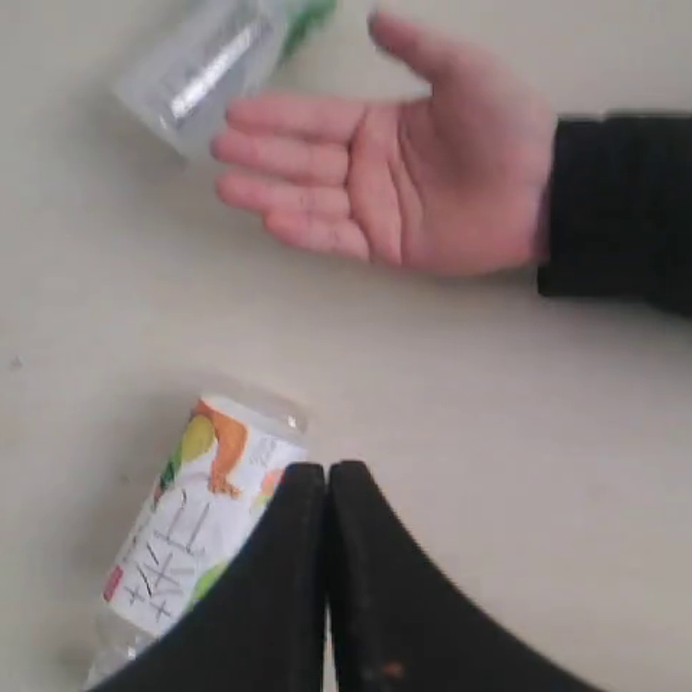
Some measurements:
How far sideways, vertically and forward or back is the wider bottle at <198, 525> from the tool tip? 56 mm left, 136 mm down, 183 mm forward
